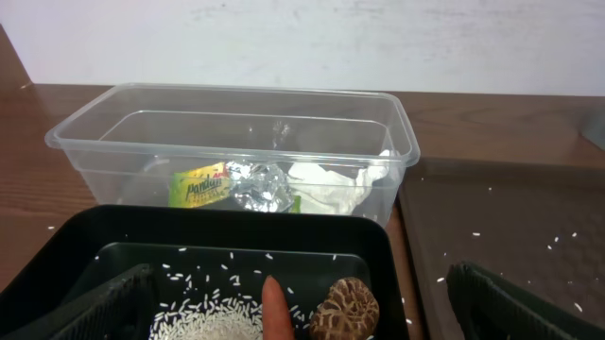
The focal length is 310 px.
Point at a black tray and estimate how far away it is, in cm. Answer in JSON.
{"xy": [133, 235], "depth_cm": 28.6}
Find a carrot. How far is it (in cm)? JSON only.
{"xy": [276, 300], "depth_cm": 22.7}
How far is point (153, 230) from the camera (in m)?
0.28
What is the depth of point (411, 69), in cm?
56.9
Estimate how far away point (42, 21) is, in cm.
53.9
